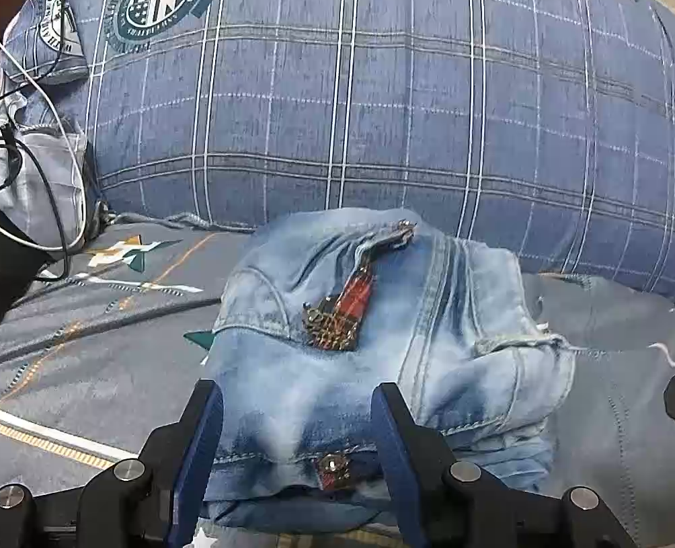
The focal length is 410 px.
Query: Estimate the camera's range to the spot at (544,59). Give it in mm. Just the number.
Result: 403
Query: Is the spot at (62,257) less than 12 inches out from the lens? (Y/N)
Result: N.
